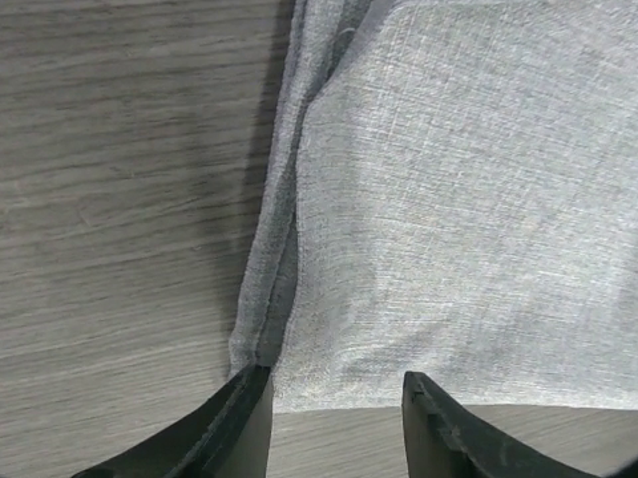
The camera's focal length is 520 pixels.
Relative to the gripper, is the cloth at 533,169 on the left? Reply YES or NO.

NO.

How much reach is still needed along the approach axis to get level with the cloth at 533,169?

Around 6 centimeters forward.

